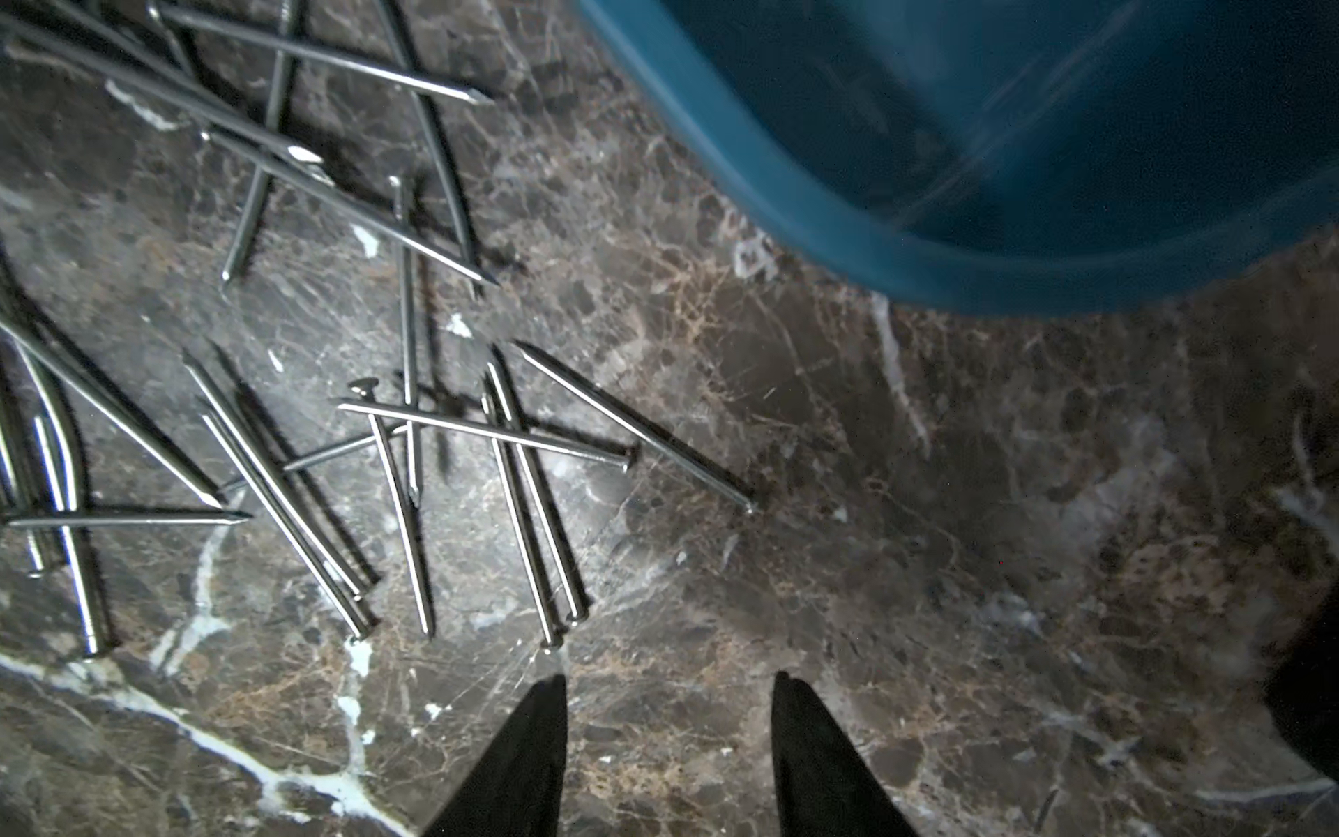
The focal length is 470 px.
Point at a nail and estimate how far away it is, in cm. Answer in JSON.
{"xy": [685, 457], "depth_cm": 12.2}
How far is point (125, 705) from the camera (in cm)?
15.2
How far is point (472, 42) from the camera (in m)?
0.106
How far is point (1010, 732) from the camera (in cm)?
14.0
